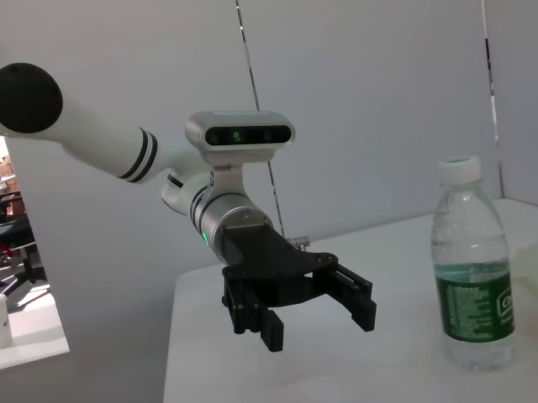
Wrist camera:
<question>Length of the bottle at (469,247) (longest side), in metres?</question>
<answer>Roughly 0.177 m</answer>
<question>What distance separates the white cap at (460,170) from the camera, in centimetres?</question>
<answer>Roughly 40.9 cm</answer>
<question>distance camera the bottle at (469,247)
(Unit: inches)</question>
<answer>Roughly 16.2 in</answer>
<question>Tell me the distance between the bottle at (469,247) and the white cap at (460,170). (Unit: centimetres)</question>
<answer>Roughly 6.2 cm</answer>
